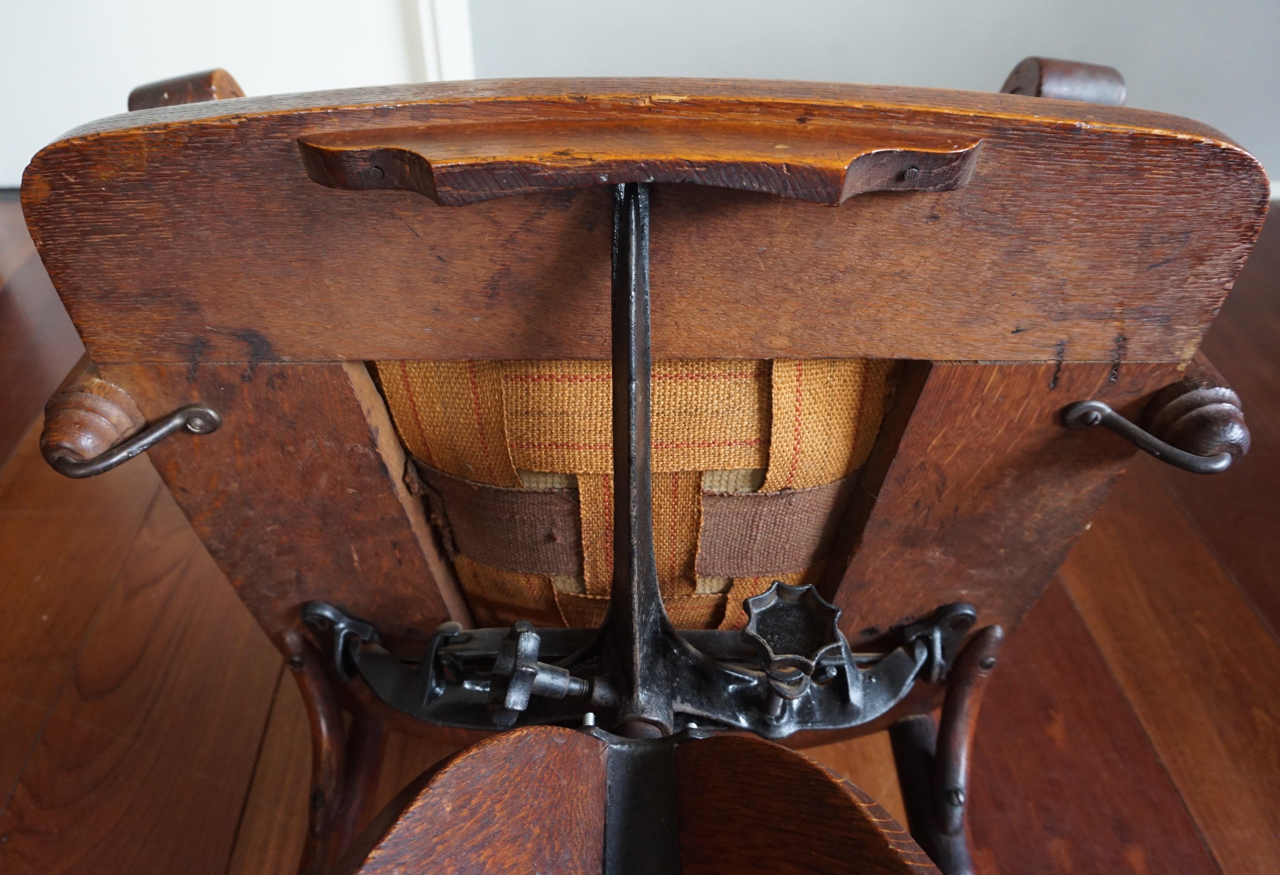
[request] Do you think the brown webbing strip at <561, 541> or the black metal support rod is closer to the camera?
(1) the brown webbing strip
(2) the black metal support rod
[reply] 2
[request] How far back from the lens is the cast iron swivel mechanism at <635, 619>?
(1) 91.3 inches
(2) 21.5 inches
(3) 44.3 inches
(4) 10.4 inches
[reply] 2
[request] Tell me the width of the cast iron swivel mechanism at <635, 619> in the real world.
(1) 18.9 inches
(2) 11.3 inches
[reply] 2
